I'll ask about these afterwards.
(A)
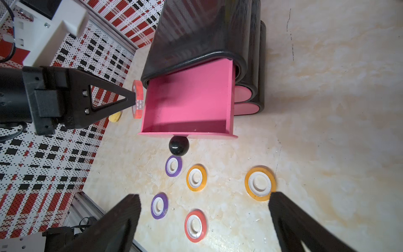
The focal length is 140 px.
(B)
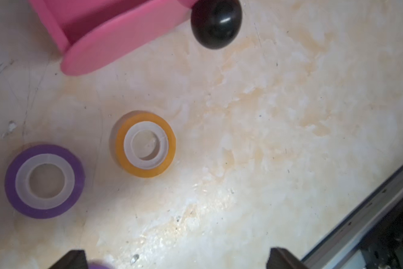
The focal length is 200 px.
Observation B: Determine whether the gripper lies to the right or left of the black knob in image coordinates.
left
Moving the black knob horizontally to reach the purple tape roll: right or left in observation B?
left
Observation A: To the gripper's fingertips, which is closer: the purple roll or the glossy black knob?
the glossy black knob
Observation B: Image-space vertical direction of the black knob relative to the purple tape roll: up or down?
up
